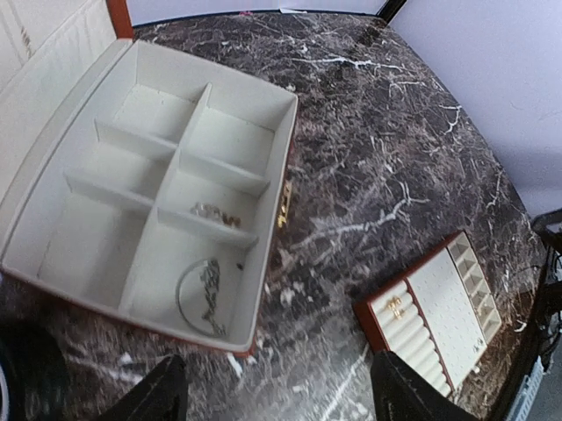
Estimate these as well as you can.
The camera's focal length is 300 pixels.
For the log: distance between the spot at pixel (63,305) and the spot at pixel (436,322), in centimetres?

The distance is about 35.2 centimeters.

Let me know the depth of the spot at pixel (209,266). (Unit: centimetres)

That's 23.7 centimeters.

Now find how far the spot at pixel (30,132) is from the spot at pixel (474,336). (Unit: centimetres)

Straight line: 48.1 centimeters.

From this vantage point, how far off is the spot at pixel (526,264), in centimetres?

44.4 centimeters or so.

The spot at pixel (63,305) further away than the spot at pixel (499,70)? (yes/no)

no

